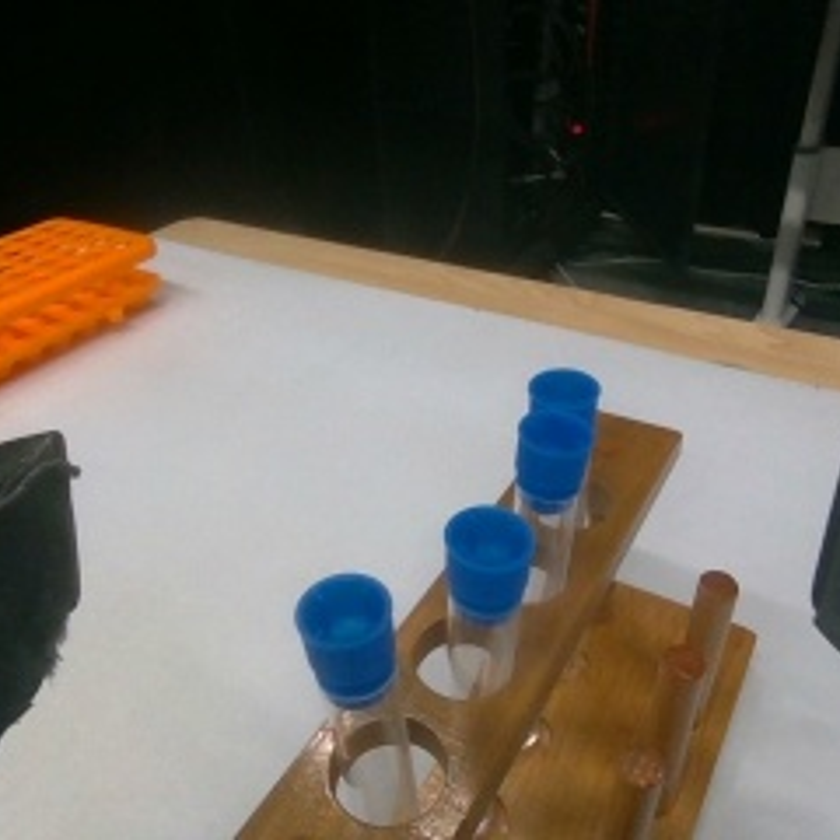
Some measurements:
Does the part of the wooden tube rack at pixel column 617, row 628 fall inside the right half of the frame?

yes

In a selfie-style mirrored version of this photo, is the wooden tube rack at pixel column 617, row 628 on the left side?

yes

